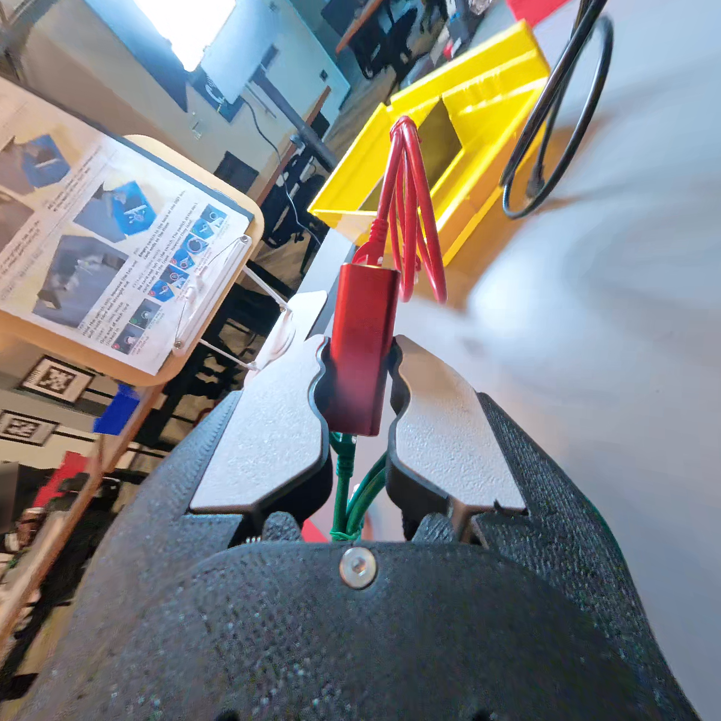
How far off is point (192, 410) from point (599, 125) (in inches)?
120.54

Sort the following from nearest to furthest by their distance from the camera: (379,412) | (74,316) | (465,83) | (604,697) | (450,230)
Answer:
(604,697) < (379,412) < (450,230) < (465,83) < (74,316)

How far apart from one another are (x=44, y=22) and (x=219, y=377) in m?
4.370

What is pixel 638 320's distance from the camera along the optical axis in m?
0.201

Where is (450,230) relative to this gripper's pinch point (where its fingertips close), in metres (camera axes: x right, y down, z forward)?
(0.096, -0.129, 0.175)

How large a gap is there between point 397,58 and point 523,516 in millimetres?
3923

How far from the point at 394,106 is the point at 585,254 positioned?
414 mm

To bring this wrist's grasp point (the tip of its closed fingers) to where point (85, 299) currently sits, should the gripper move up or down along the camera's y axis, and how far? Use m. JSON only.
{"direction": "up", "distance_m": 0.074}

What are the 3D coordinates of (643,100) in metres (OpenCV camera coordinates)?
(0.257, -0.236, 0.275)

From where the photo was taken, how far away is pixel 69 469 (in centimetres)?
154.3

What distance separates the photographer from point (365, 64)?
9.620 ft

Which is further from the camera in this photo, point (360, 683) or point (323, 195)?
point (323, 195)

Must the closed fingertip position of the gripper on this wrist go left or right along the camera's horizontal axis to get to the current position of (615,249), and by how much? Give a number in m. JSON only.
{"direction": "right", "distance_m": 0.196}

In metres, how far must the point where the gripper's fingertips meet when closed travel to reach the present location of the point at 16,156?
0.600

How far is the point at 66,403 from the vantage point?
2.070 m

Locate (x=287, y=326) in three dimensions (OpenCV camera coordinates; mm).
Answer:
(-143, -67, 595)

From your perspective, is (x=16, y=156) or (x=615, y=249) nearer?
(x=615, y=249)

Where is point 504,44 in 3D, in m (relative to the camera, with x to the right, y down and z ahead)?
(0.142, -0.313, 0.299)

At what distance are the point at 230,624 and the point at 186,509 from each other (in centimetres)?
2.6

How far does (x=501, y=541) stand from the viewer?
5.7cm

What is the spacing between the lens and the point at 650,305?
0.200 m

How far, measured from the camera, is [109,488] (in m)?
1.617

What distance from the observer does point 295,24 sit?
15.260 feet

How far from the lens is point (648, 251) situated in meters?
0.216

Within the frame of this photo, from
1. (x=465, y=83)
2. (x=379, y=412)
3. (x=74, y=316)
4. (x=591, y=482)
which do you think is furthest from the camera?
(x=74, y=316)

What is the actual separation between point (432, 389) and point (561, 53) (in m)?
0.563

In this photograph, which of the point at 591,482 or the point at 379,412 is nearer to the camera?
the point at 379,412
